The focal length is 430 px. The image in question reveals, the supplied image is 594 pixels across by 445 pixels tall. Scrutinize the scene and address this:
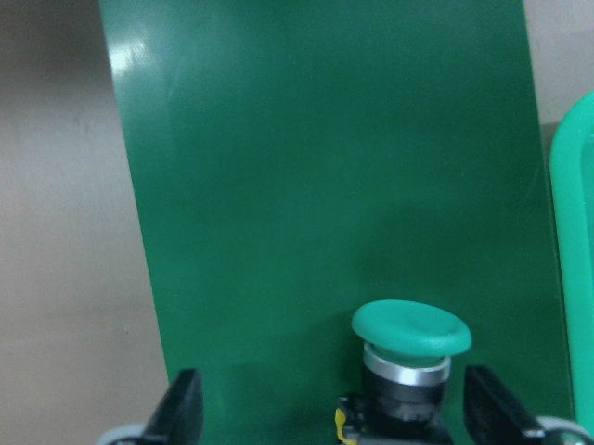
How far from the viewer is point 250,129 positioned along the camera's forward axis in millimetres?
152

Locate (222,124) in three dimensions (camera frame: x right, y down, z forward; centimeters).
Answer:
(-2.8, -3.4, 15.1)

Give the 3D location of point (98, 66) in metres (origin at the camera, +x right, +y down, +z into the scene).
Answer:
(-0.106, -0.080, 0.222)

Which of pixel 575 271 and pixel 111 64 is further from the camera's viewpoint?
pixel 575 271

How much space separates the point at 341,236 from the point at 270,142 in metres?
0.042

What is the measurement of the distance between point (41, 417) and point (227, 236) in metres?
0.176

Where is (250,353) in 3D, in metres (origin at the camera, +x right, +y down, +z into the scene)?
(-0.019, 0.049, 0.157)

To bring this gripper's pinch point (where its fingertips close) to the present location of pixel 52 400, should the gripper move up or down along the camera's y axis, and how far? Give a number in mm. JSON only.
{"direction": "down", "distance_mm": 39}

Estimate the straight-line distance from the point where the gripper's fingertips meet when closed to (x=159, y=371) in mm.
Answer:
117

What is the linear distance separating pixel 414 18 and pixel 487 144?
0.169 feet

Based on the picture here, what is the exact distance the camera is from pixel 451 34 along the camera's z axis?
15.0cm

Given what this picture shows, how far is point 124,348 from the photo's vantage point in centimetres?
23.2

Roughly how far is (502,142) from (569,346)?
0.117 metres

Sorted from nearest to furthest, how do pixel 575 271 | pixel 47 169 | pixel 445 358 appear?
1. pixel 445 358
2. pixel 575 271
3. pixel 47 169

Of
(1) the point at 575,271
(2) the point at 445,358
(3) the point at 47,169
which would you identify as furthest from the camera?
(3) the point at 47,169

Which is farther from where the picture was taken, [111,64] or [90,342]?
[90,342]

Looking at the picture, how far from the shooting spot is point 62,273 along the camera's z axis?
22.9 cm

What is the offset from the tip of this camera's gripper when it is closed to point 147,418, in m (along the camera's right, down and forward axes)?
(-0.096, 0.049, 0.075)

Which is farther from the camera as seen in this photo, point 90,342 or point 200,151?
point 90,342

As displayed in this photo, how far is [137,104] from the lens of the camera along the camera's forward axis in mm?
150

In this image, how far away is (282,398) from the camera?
0.158 m

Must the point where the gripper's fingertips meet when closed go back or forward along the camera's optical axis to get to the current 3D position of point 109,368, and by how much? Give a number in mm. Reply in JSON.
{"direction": "forward", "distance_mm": 73}

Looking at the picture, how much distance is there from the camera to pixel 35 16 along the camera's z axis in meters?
0.220

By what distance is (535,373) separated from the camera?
159 mm

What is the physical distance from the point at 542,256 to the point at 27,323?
0.826 feet

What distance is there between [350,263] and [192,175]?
0.065m

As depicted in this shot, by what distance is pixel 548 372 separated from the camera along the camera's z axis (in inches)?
6.26
